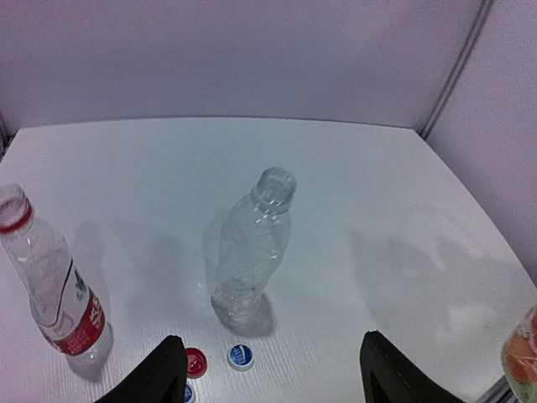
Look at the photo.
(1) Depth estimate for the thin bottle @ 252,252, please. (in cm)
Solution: The thin bottle @ 252,252 appears at a camera distance of 24.0 cm.
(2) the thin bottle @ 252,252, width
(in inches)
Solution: In reality, the thin bottle @ 252,252 is 2.3 in wide.
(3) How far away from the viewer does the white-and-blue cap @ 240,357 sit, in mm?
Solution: The white-and-blue cap @ 240,357 lies at roughly 287 mm from the camera.
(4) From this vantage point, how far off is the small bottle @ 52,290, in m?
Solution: In this image, the depth of the small bottle @ 52,290 is roughly 0.175 m.
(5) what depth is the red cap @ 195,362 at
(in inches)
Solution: The z-distance from the camera to the red cap @ 195,362 is 10.9 in.
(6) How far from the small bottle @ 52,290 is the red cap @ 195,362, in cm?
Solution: The 3D distance between the red cap @ 195,362 and the small bottle @ 52,290 comes to 17.6 cm.
